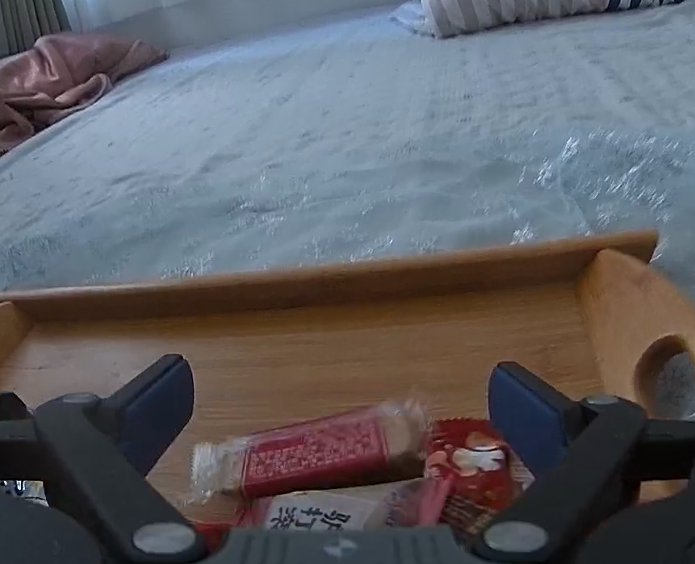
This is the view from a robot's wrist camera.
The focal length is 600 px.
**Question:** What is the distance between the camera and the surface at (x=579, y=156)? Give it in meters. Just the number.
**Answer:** 0.323

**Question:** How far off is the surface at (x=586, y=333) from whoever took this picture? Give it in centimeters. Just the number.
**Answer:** 23.2

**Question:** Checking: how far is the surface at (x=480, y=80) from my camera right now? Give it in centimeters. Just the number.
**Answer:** 65.0

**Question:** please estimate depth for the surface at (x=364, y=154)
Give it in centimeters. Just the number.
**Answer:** 45.7

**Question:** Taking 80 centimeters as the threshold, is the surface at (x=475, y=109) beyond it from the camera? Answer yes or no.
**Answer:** no

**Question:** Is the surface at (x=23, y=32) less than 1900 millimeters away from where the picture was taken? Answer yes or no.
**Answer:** yes

